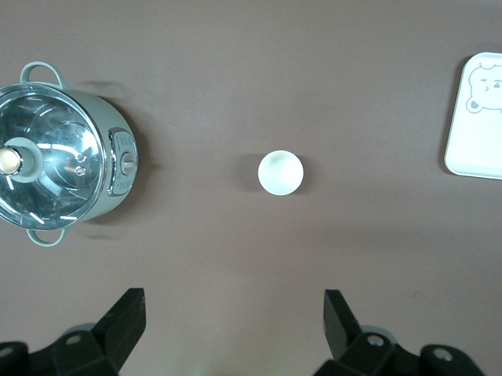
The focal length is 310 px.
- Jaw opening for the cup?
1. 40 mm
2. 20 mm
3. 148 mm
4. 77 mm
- 4. 77 mm
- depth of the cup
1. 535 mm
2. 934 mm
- 1. 535 mm
